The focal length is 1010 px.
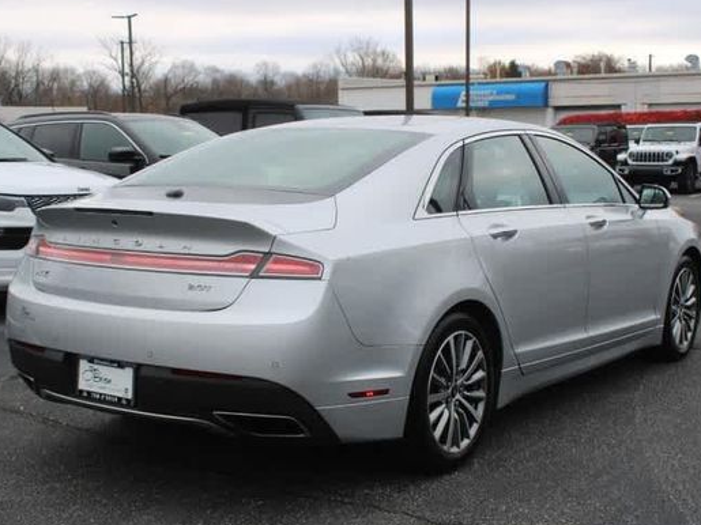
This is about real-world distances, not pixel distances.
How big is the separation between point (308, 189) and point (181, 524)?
1421mm

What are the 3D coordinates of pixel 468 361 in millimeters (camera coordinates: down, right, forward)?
(433, 519, 4438)

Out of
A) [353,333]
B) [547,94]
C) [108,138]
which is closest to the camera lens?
[353,333]

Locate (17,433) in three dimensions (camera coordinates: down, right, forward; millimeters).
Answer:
(833, -1627, 4885)

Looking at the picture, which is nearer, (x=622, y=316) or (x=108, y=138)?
(x=622, y=316)

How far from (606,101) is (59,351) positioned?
183ft

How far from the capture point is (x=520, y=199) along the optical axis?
5077 mm

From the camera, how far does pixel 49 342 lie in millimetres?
4036

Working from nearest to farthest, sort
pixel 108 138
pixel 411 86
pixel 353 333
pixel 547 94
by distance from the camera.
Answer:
pixel 353 333 < pixel 108 138 < pixel 411 86 < pixel 547 94

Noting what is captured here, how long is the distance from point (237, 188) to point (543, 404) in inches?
90.0

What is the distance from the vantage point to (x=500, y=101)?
196 ft

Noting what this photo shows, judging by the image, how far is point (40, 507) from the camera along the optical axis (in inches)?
154

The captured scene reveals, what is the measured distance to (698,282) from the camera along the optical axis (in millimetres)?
6795

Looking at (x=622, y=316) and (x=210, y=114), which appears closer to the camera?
(x=622, y=316)

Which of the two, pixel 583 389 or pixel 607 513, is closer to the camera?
pixel 607 513

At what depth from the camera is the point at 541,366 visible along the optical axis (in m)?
5.00

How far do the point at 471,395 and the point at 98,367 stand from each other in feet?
5.35

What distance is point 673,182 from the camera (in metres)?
26.0

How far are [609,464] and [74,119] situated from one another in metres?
8.50

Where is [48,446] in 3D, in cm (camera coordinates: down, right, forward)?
(86, -141, 469)

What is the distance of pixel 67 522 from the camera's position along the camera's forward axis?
3.75 metres

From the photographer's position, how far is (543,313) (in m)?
4.95

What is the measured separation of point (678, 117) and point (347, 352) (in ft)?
146
